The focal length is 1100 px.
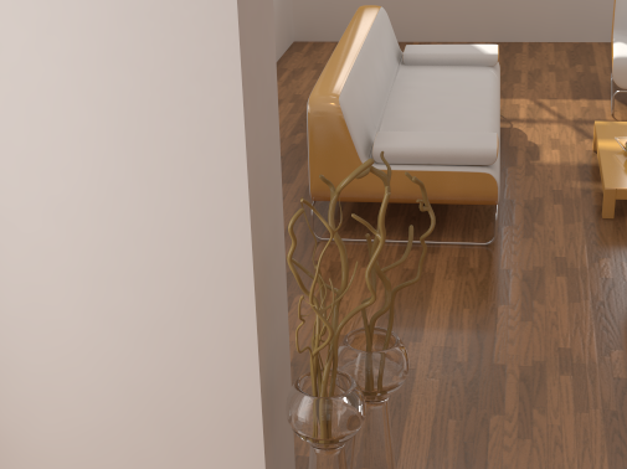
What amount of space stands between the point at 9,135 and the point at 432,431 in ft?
5.48

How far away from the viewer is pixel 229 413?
2775mm

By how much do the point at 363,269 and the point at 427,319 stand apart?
52cm

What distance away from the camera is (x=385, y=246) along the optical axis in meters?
4.86

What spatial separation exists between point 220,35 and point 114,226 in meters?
0.55

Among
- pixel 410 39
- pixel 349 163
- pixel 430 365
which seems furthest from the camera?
pixel 410 39

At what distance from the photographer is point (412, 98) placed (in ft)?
18.6

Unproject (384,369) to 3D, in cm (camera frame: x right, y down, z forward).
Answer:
(18, 35, 287)

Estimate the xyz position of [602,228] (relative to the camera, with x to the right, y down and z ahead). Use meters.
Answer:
(1.29, -0.02, 4.96)

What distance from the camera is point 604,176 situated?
513cm

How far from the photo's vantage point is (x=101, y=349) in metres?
2.77

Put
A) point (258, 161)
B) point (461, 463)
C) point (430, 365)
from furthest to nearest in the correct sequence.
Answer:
point (430, 365)
point (461, 463)
point (258, 161)

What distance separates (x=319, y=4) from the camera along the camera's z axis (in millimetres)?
8369

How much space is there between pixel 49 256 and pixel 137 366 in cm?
36

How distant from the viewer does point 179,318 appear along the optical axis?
2691mm

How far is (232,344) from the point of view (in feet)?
8.83

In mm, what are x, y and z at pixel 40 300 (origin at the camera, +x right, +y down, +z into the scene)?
(-688, 167, 2744)

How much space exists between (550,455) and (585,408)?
0.31 m

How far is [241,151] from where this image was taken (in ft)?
8.16

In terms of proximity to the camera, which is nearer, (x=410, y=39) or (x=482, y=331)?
(x=482, y=331)

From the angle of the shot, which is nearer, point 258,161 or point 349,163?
point 258,161

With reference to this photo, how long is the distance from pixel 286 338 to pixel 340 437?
1.36 ft

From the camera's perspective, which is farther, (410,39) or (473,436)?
(410,39)
